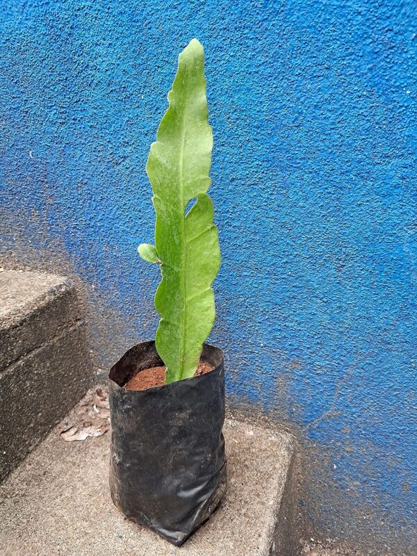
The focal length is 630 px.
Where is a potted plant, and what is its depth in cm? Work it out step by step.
Location: (178, 352)
Edges: (165, 536), (192, 42)
Size in pixels = √((192 − 165)² + (536 − 42)²) = 495 px
True size ≈ 44.6 cm
Distance from the camera = focal length × true size ÷ size in pixels = 630 × 44.6 ÷ 495 = 56.8 cm
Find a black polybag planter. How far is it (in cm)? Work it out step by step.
Location: (167, 445)
Edges: (154, 342), (172, 543)
Size in pixels = √((172 − 154)² + (543 − 342)²) = 202 px
True size ≈ 18.5 cm
Distance from the camera = focal length × true size ÷ size in pixels = 630 × 18.5 ÷ 202 = 57.7 cm
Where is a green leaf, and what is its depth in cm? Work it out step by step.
Location: (185, 231)
Edges: (182, 378), (193, 39)
Size in pixels = √((193 − 182)² + (378 − 39)²) = 339 px
True size ≈ 29.5 cm
Distance from the camera = focal length × true size ÷ size in pixels = 630 × 29.5 ÷ 339 = 54.8 cm
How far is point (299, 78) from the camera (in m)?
0.578
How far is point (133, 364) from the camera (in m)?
0.623
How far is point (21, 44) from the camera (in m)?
0.667
